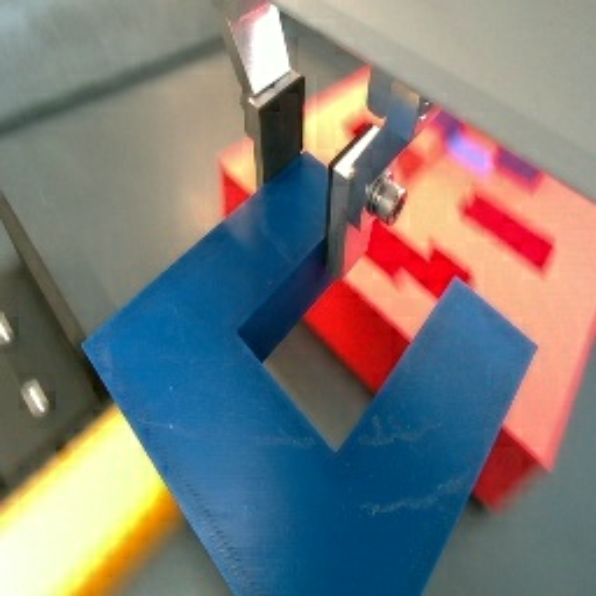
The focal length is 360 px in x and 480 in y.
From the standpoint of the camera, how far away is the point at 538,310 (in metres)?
0.210

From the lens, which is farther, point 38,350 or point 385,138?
point 38,350

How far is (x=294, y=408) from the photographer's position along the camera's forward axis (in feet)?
0.356

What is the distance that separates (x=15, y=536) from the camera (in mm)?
145

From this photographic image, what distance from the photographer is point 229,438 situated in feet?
0.339

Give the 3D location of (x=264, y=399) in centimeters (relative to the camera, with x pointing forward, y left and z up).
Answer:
(10.9, 0.8, -2.3)

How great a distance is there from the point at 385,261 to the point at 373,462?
0.599 feet

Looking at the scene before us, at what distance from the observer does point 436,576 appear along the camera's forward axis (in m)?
0.185

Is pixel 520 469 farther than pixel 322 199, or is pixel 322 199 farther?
pixel 520 469

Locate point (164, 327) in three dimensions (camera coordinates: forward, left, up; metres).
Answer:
(0.119, 0.042, -0.007)

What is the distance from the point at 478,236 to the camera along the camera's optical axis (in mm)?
239

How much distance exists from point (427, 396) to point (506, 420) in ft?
0.286

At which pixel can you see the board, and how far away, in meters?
[501, 257], 0.231 meters

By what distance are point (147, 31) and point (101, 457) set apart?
1.284 feet

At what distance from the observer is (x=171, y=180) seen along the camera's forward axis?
32.5cm

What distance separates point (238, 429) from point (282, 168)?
0.087 meters

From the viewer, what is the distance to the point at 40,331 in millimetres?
229

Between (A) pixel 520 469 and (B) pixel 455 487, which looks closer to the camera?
(B) pixel 455 487
